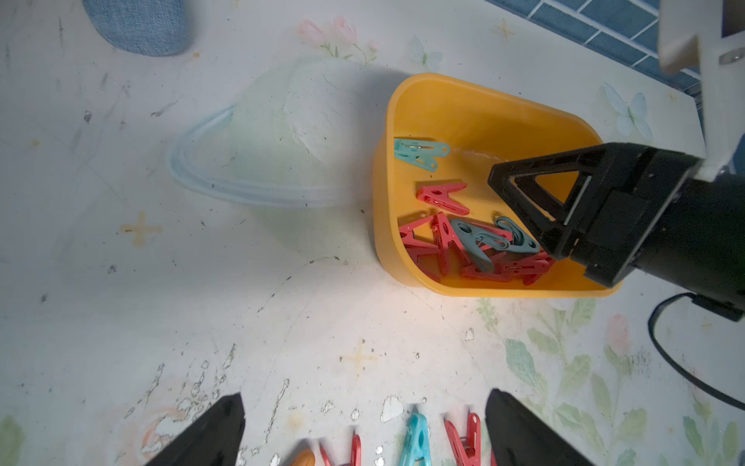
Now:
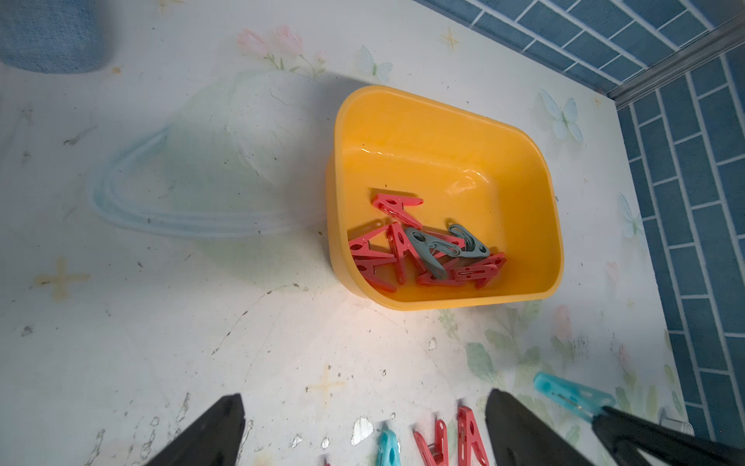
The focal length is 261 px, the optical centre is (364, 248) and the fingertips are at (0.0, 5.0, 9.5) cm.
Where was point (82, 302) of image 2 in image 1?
[154, 250]
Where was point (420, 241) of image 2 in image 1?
[466, 232]
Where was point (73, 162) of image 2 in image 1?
[157, 131]
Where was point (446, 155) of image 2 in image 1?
[495, 146]
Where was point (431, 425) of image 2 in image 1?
[464, 417]
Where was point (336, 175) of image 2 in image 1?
[387, 160]
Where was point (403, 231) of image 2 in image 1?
[448, 222]
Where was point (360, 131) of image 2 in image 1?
[410, 117]
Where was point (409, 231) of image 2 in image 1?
[454, 222]
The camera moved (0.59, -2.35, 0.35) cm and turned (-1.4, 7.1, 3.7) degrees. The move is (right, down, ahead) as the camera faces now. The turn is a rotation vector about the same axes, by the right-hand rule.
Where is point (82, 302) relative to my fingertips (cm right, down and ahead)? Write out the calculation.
Match in image 1: (154, 250)
Lens distortion: small, but non-square pixels can throw off triangulation
Depth by eye ≈ 16.2 cm
Right of the camera ≈ -17.6 cm
Down from the camera ≈ 3.1 cm
Offset = (right, down, depth) − fingertips = (-17.6, 3.1, 16.2) − (0.0, 5.0, 9.5) = (-17.6, -1.9, 6.7) cm
Between the fingers? no
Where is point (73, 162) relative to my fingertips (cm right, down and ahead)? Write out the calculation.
Match in image 1: (157, 131)
Lens distortion: small, but non-square pixels can throw off triangulation
Depth by eye ≈ 17.1 cm
Right of the camera ≈ -19.1 cm
Down from the camera ≈ -5.4 cm
Offset = (right, down, depth) − fingertips = (-19.1, -5.4, 17.1) − (0.0, 5.0, 9.5) = (-19.1, -10.4, 7.6) cm
Between the fingers? no
